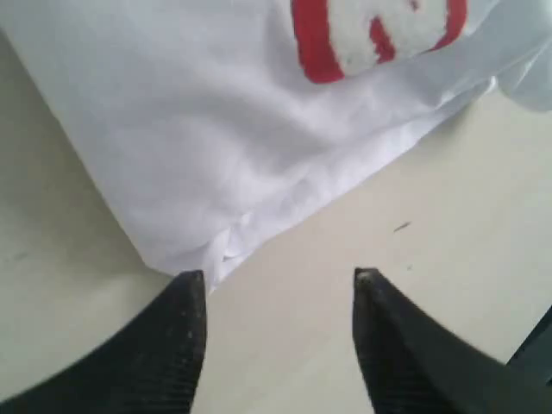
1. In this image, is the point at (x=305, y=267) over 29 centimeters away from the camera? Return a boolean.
false
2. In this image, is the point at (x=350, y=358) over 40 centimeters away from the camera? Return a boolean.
false
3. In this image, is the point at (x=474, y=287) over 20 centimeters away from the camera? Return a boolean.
true
